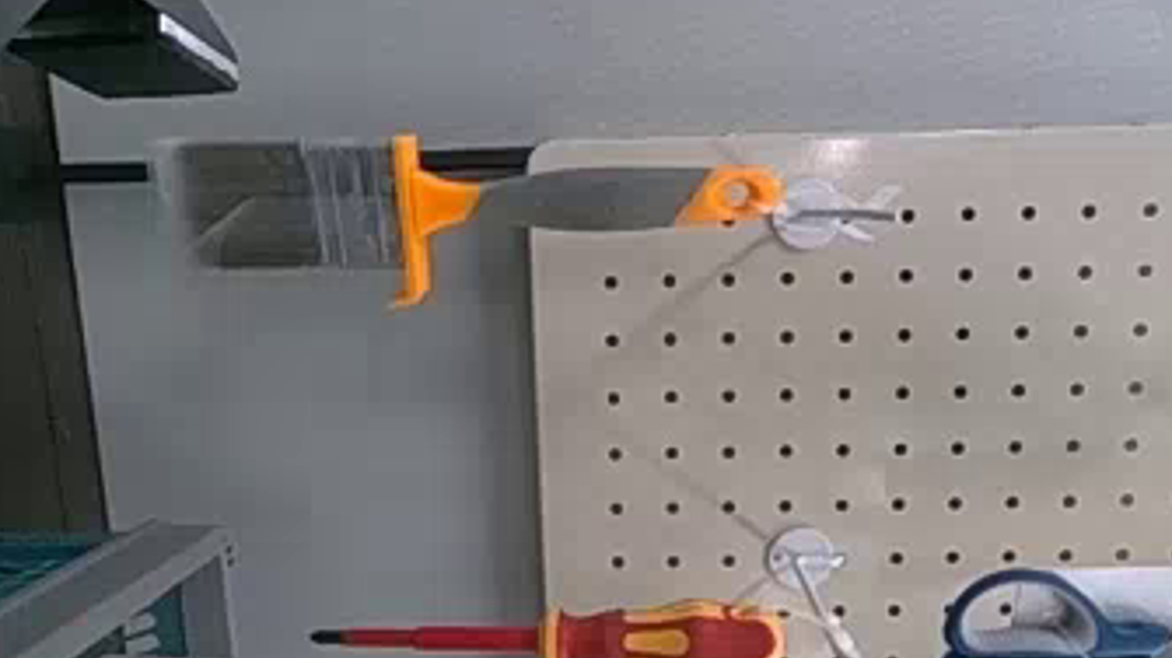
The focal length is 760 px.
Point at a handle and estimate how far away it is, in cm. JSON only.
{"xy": [694, 642], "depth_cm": 30.5}
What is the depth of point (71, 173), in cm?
38.8
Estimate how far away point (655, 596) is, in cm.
40.1
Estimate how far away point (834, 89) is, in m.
0.38
